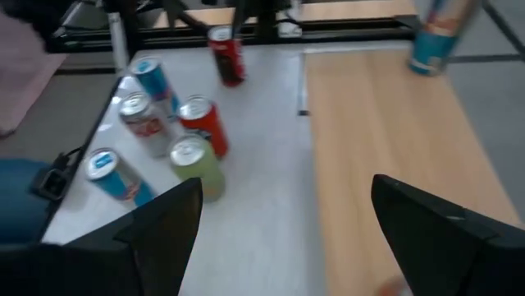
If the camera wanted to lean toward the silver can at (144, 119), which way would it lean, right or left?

left

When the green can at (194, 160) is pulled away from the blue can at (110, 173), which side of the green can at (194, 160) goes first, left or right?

right

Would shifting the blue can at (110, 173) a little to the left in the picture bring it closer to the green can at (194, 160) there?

no

